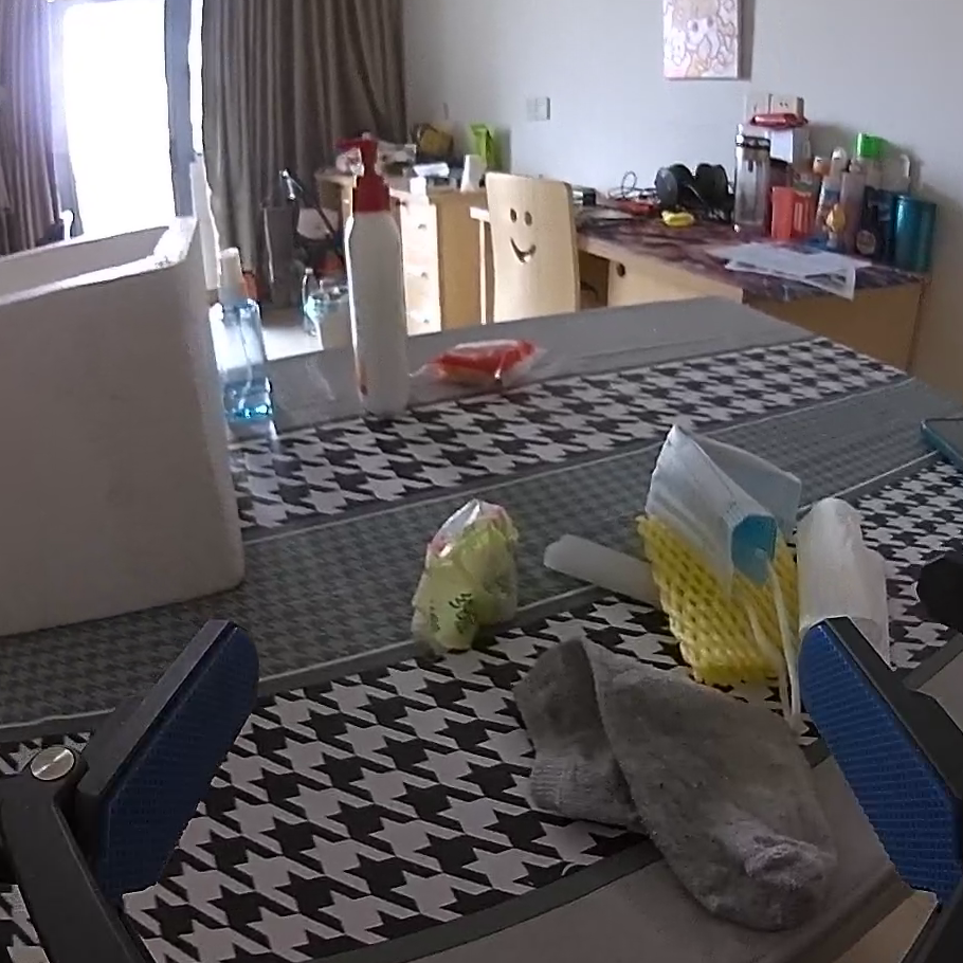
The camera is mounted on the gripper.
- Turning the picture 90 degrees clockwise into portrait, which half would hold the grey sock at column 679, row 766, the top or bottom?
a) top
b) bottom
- b)
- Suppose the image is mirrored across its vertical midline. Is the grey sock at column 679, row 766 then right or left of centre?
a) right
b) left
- b)
